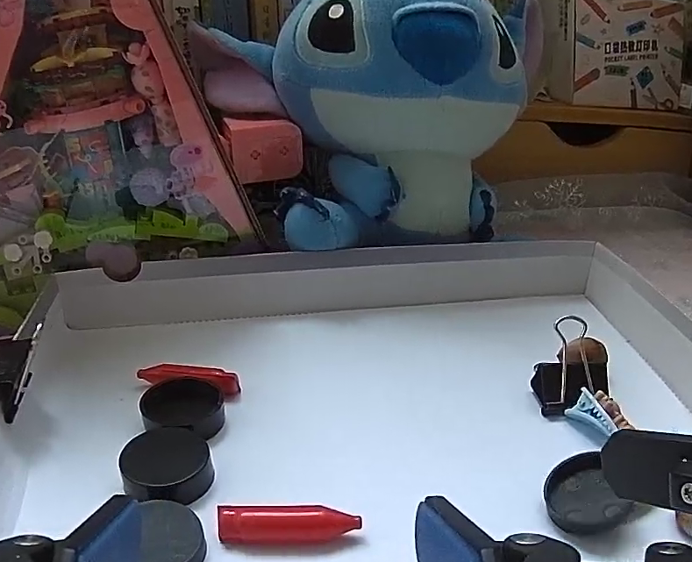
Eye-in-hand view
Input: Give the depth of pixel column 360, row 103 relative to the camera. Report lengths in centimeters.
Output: Roughly 33.8 centimeters from the viewpoint.
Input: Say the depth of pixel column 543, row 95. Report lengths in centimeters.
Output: The depth is 51.0 centimeters.
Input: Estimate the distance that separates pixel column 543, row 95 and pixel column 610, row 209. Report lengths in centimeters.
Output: approx 11.1 centimeters
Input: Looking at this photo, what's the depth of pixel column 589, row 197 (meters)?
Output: It's 0.488 meters away.
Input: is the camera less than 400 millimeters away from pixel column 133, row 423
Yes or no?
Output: Yes.
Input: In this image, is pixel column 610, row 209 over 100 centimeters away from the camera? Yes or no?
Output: No.
